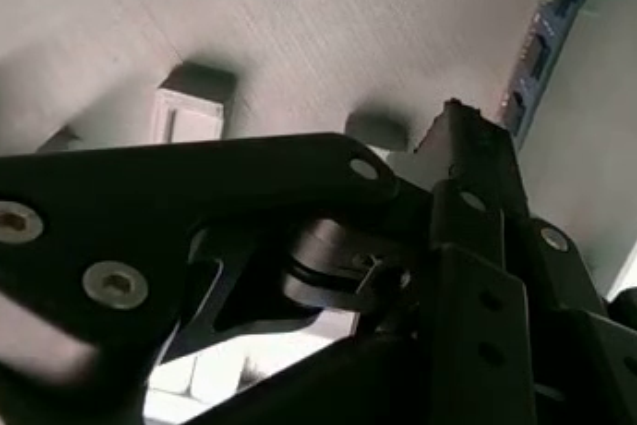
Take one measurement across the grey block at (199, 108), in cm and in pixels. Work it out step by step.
True span: about 1.7 cm
Edge pixels: (155, 99), (223, 114)
Span in pixels = sqrt((223 - 155)^2 + (114 - 99)^2) = 70 px
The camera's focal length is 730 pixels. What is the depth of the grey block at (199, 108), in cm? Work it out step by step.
Distance = focal length * true span / span in pixels = 730 * 1.7 / 70 = 17.7 cm
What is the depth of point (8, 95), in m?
0.19
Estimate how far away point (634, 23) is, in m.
0.18
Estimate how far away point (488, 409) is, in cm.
7.7
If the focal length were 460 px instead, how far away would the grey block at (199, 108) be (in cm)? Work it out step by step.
Distance = focal length * true span / span in pixels = 460 * 1.7 / 70 = 11.2 cm
